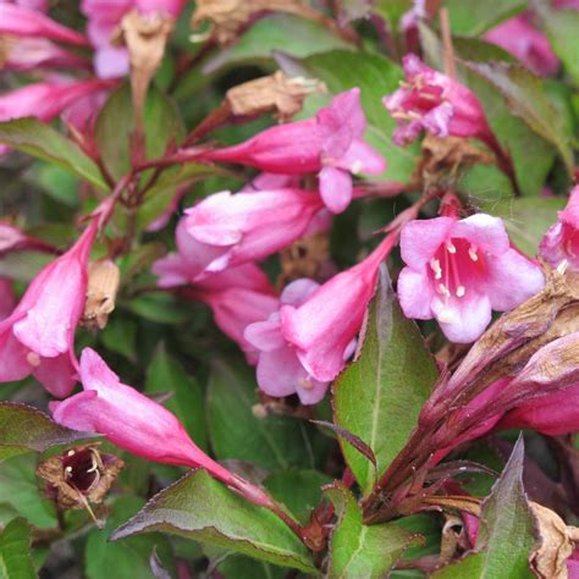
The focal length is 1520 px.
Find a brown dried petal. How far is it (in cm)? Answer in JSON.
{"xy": [271, 95], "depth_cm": 30.3}
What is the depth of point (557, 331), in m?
0.248
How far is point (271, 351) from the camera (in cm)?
27.4
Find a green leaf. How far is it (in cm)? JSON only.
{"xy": [382, 386], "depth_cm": 25.9}
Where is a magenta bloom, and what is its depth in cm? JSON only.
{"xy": [130, 419], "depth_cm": 25.5}
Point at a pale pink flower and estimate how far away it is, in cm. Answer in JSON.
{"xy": [313, 149], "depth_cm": 29.0}
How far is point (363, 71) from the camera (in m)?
0.322
